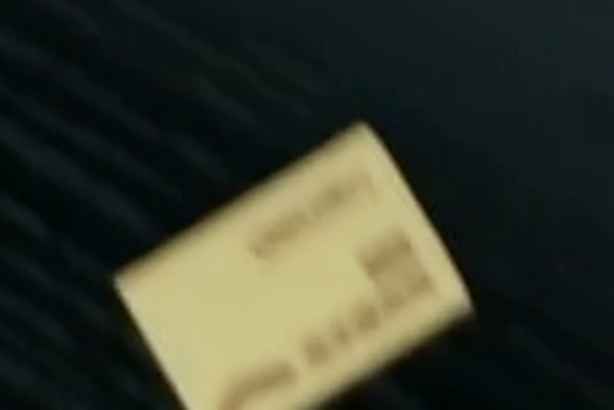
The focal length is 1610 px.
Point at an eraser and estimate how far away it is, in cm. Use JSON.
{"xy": [293, 288], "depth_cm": 18.4}
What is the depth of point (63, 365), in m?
0.18
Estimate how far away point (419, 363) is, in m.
0.18
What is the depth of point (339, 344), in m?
0.18
